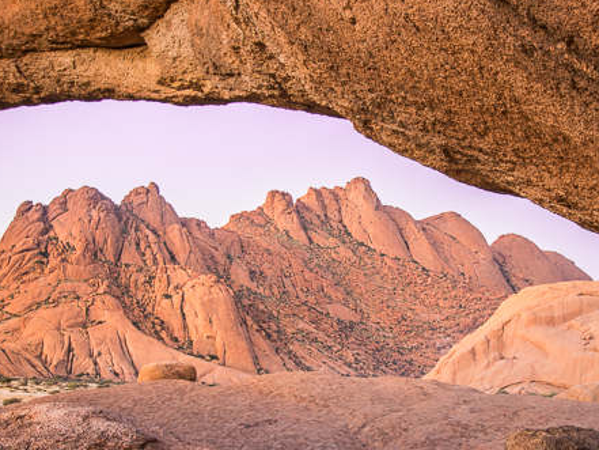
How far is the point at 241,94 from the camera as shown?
17.5 ft

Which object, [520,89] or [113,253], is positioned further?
[113,253]

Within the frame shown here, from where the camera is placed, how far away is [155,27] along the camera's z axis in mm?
5594

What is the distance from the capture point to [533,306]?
2985cm

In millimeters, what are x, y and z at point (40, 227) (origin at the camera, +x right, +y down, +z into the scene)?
(-22307, 553, 60795)

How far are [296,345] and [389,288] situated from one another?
27.1 meters

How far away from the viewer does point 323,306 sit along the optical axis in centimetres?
6745

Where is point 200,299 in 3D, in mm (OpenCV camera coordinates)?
(-7252, 5755, 49968)

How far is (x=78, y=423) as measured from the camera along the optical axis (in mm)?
4175

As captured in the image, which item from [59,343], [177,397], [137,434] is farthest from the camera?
[59,343]

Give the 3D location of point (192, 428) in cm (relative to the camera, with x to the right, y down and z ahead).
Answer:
(-156, 302, 964)

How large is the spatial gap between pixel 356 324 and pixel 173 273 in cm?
1965

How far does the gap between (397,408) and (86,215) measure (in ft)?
187

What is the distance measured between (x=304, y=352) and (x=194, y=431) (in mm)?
42548

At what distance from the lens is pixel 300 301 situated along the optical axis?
66.6 metres

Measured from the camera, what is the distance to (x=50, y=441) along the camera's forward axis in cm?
398

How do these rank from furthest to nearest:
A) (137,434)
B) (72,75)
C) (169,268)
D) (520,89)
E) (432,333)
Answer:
(432,333) → (169,268) → (72,75) → (137,434) → (520,89)

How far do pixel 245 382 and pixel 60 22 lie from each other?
7765 mm

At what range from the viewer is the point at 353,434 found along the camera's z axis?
9616 millimetres

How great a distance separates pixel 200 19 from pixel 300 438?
6.22 meters

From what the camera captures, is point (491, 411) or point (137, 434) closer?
point (137, 434)

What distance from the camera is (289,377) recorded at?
1226 cm

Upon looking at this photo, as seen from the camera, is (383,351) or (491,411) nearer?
(491,411)
